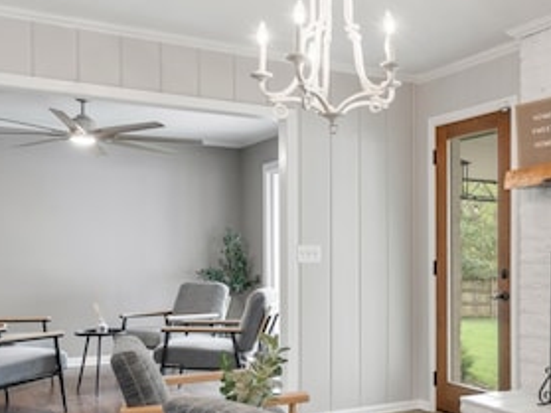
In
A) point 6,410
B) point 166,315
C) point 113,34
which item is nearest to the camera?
point 113,34

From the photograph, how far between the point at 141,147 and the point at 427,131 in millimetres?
2602

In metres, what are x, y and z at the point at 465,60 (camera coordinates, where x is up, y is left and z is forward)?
(1.00, -1.29, 4.93)

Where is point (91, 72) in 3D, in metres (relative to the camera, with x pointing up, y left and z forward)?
(0.76, 1.02, 4.57)

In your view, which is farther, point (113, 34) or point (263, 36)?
point (113, 34)

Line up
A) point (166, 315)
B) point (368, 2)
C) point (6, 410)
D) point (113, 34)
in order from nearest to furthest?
point (368, 2), point (113, 34), point (6, 410), point (166, 315)

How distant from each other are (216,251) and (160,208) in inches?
30.8

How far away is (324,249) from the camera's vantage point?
5.12 m

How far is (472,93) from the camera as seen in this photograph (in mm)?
4905

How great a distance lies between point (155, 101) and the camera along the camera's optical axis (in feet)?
15.4

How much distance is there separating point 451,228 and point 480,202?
0.32 metres

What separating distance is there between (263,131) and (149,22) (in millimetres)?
3516

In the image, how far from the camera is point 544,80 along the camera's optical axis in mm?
4036

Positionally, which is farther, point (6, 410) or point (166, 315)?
point (166, 315)

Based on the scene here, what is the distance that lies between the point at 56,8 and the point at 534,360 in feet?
10.7

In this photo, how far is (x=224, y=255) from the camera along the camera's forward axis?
28.5ft

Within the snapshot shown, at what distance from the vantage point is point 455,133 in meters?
5.09

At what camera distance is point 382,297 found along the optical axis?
17.3ft

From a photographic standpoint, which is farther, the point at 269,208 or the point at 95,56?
the point at 269,208

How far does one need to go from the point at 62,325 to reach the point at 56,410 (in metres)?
2.29

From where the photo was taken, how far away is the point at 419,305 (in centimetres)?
530

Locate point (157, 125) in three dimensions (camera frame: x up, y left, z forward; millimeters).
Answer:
(562, 804, 5516)

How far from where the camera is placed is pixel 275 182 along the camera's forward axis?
27.3 feet
